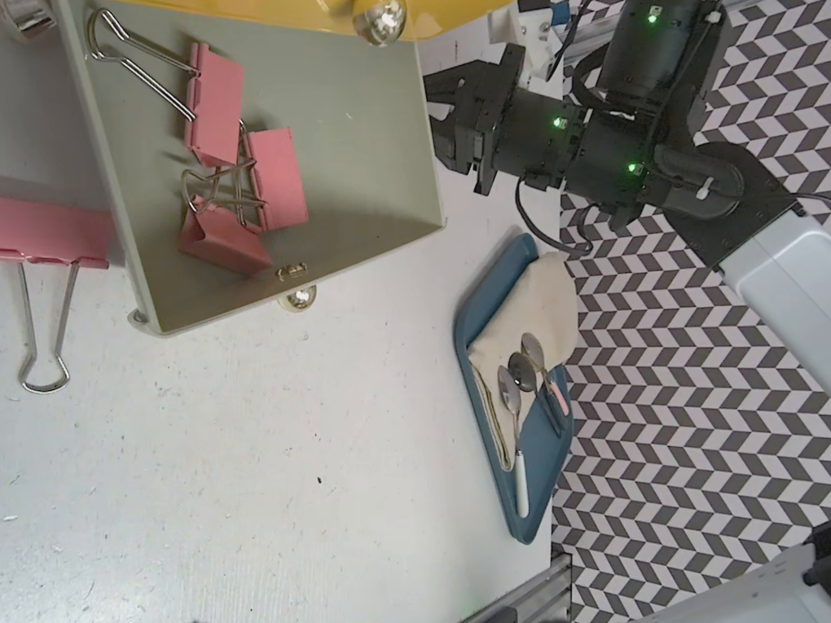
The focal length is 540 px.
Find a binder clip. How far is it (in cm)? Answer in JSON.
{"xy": [28, 231], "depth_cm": 23.9}
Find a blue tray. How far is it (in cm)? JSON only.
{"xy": [543, 445], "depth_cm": 71.5}
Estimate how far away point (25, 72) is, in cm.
25.2
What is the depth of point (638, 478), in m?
0.767
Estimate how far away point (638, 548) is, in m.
0.762
